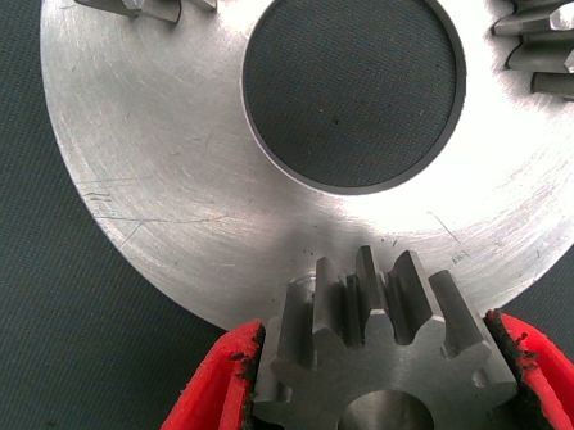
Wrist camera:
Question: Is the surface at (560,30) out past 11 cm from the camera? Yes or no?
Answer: no

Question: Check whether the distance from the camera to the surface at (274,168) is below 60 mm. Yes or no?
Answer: no

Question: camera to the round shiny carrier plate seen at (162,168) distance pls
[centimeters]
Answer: approximately 11.8 cm

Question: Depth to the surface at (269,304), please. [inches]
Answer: approximately 5.0 in

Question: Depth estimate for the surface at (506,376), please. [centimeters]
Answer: approximately 7.2 cm

